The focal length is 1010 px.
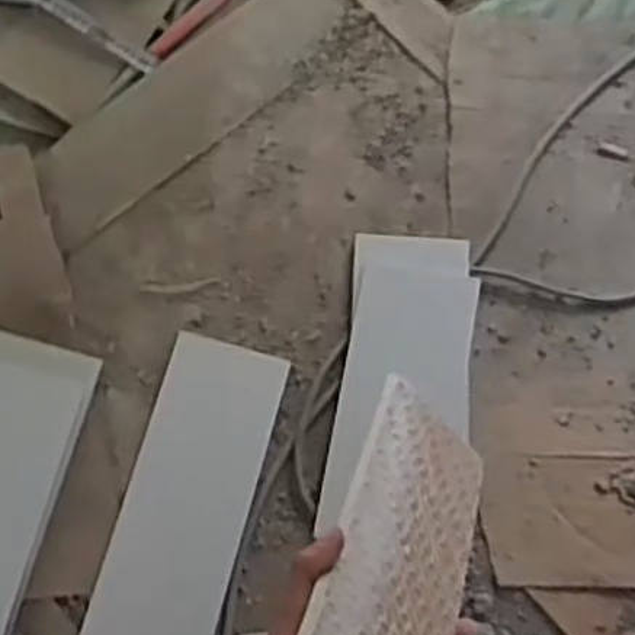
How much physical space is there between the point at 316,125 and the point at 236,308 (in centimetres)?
24.4

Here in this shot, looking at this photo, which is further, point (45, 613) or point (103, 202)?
point (103, 202)

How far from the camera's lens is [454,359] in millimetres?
1114

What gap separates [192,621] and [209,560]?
60 mm

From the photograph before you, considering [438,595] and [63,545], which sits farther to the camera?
[63,545]

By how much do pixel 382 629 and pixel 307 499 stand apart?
33.5 centimetres

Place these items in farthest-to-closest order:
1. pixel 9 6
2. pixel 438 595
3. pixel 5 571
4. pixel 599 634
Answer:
pixel 9 6 > pixel 599 634 > pixel 5 571 > pixel 438 595

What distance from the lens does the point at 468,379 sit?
110.2 cm

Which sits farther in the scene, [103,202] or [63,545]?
[103,202]

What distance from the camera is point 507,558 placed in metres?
1.041

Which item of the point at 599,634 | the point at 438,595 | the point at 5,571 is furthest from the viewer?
the point at 599,634

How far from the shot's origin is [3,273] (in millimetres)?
1054

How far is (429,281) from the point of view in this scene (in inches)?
45.61

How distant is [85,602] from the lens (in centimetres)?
97.0

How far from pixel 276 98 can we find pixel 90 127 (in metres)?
0.218

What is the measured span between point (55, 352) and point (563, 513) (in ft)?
1.794

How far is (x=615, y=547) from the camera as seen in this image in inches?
41.80

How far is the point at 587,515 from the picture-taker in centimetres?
106.7

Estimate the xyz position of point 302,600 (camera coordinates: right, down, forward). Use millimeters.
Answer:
(-10, 190, 677)

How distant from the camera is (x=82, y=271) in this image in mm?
1095

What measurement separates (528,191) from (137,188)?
446mm

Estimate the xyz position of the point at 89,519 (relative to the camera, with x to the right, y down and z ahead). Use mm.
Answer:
(-228, 203, 994)

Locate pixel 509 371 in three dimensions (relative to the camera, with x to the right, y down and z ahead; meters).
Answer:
(0.204, 0.058, 1.116)
